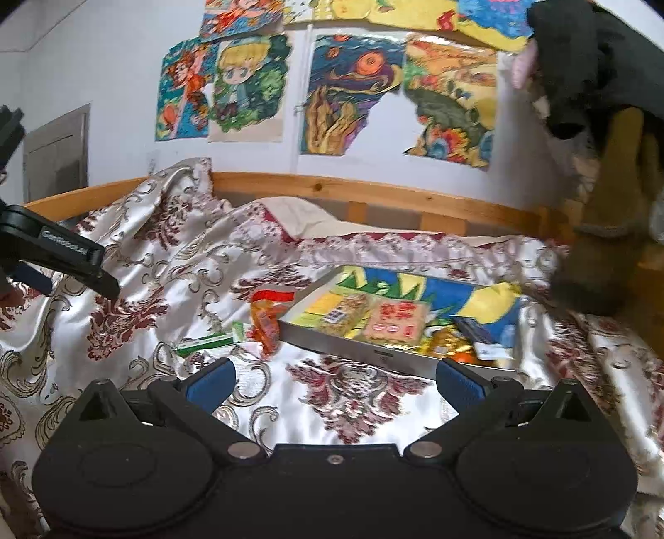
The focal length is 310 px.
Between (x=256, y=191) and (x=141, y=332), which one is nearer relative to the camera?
(x=141, y=332)

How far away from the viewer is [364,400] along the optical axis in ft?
1.13

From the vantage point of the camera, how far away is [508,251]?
63.8 cm

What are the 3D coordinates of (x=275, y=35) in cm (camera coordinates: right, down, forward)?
(-18.5, -76.5, 70.3)

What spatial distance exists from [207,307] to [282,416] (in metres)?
0.28

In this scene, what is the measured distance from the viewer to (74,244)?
14.8cm

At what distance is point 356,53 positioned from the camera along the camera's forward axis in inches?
27.37

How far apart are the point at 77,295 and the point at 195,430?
1.551ft

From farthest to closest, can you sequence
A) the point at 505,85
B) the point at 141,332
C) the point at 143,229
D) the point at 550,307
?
the point at 505,85
the point at 143,229
the point at 550,307
the point at 141,332

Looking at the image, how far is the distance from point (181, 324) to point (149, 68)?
1067mm

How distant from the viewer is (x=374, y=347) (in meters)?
0.39

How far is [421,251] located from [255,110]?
2.101 feet

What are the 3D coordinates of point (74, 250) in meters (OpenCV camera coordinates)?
(-0.170, -0.024, 0.149)

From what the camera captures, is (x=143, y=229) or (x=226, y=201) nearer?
(x=143, y=229)

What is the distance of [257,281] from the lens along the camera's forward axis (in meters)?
0.65

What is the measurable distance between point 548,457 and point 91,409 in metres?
0.11

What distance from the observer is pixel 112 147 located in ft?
3.12

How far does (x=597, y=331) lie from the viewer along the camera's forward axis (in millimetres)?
328

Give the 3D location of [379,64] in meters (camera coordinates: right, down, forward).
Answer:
(0.121, -0.616, 0.696)

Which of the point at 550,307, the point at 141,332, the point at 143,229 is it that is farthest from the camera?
the point at 143,229

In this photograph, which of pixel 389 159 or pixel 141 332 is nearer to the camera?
pixel 141 332

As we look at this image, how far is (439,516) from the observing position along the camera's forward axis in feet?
0.12

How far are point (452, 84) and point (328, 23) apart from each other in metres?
0.40
